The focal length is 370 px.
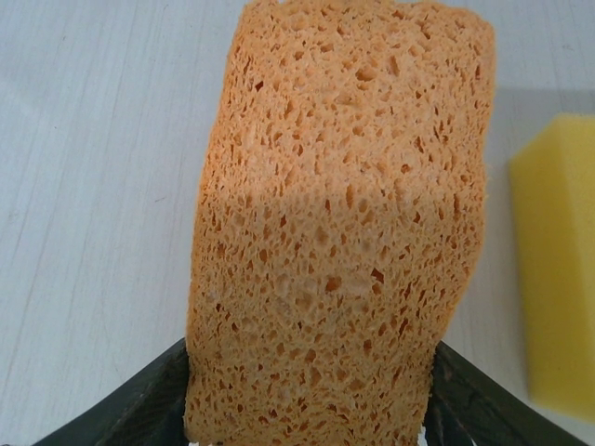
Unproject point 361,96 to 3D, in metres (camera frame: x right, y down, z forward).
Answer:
(0.012, -0.026, 0.074)

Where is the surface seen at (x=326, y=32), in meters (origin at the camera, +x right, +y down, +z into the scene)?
(0.005, -0.040, 0.075)

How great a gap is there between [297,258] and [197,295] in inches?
0.95

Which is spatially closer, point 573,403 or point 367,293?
point 367,293

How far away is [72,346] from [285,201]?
9.8 centimetres

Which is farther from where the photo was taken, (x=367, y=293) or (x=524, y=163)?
(x=524, y=163)

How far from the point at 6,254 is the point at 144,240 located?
0.05m

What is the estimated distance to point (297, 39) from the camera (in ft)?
0.25

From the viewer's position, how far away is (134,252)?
0.424 ft

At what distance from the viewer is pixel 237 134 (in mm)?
77

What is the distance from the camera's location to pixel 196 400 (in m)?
0.08

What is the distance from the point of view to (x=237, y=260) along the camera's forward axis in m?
0.07

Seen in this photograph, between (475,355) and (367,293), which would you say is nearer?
(367,293)

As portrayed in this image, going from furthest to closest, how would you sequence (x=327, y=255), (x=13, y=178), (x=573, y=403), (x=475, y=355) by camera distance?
(x=13, y=178) → (x=475, y=355) → (x=573, y=403) → (x=327, y=255)

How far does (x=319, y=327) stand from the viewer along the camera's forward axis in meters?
0.07

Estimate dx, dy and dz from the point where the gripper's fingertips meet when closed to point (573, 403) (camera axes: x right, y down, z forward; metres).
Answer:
(0.070, 0.013, 0.001)

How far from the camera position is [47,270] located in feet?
0.42

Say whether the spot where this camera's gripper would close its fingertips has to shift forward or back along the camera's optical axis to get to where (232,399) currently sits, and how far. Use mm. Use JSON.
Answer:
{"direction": "back", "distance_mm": 18}

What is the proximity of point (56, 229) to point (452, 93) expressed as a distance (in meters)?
0.14

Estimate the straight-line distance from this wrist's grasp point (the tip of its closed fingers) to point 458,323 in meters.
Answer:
0.06

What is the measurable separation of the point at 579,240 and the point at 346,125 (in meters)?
0.07

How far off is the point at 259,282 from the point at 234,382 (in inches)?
0.88

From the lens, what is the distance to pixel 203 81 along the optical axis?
15.0 centimetres

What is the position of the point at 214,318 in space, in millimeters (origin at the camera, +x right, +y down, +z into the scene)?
(-19, 20, 78)

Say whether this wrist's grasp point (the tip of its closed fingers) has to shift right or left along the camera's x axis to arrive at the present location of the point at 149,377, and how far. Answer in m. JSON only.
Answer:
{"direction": "left", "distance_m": 0.032}

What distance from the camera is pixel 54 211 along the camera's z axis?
0.14 m

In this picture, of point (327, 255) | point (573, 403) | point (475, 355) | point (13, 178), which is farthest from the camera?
point (13, 178)
